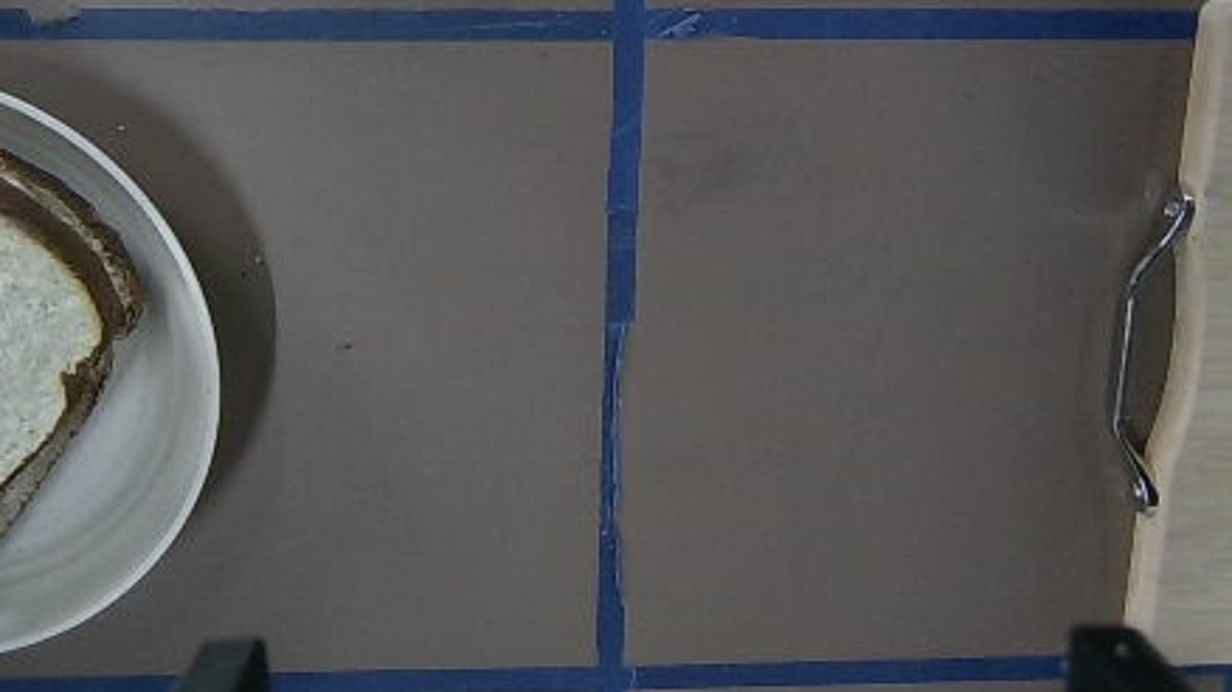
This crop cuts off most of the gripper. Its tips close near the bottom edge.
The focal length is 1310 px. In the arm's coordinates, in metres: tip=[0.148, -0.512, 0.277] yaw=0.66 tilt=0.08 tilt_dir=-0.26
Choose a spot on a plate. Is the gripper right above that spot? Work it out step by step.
Plate: at (116, 502)
Where the gripper would land: (559, 219)
Offset right in the image ≈ -0.152 m
Offset up in the image ≈ -0.093 m
Image right, in the arm's axes = (cos(yaw), sin(yaw)) = (cos(0.66), sin(0.66)) = (0.790, 0.613)
Image up, in the arm's axes = (-sin(yaw), cos(yaw)) = (-0.613, 0.790)
Move = offset right × image right + offset up × image up = -0.152 × (0.790, 0.613) + (-0.093) × (-0.613, 0.790) = (-0.063, -0.167) m
Target = tip + move = (0.148, -0.512) + (-0.063, -0.167) = (0.085, -0.679) m
Length of the move = √((-0.063)² + (-0.167)²) = 0.178 m
Lined up (within 0.02 m)? 0.178 ≥ 0.02, so no
